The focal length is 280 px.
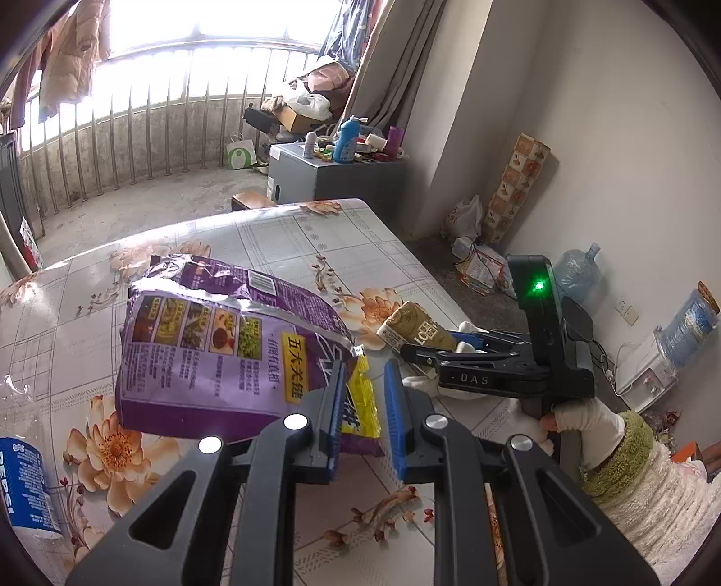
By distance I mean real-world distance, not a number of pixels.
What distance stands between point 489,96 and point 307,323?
1474 mm

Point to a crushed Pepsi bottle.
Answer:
(22,478)

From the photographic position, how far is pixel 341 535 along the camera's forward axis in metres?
0.14

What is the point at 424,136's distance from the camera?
1.17 metres

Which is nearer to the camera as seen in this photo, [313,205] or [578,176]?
[313,205]

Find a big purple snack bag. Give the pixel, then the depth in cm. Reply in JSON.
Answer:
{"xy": [216, 347], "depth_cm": 13.9}

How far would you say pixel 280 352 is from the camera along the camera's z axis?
161 mm

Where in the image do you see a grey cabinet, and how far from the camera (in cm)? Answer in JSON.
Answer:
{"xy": [333, 176], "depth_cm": 94.2}

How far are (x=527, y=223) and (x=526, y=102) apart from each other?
779 mm

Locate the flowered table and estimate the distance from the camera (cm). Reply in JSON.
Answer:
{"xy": [288, 235], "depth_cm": 38.2}

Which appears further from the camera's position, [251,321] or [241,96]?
[241,96]

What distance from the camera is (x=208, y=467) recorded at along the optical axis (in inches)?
2.01

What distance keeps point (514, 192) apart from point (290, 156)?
1.15 meters

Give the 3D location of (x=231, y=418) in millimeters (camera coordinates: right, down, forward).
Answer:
(-63, 57, 117)

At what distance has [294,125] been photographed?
122.6cm

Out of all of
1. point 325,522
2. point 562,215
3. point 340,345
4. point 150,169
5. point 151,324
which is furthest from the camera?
point 150,169

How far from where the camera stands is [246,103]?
150.3 centimetres

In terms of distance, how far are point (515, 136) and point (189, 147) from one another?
218.5 centimetres

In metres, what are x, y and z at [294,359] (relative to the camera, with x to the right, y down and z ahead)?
(-0.041, 0.035, 0.166)

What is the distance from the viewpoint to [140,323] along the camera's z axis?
4.88 inches

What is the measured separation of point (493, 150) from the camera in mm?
1305
